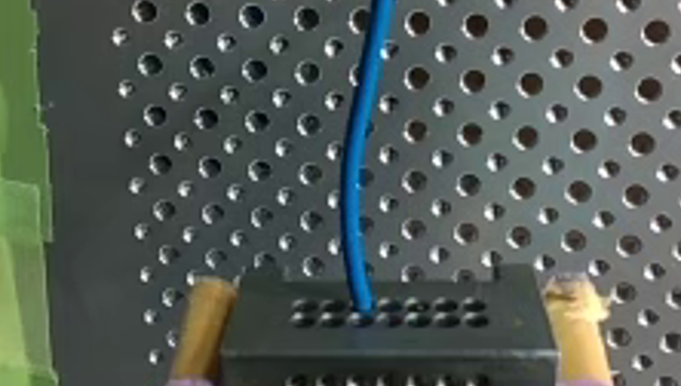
further back: the surface at (200, 121) or the surface at (111, 384)	The surface at (111, 384).
the surface at (4, 231) depth from viewpoint	37 cm.
estimated depth of the surface at (559, 246)	34 cm.
the surface at (268, 258) z-depth	37 cm.
front-most of the surface at (397, 16), the surface at (84, 347)	The surface at (397, 16).
the surface at (397, 16)–the surface at (268, 258) distance	11 cm.
measured distance the surface at (559, 246) to the surface at (200, 121)	14 cm.
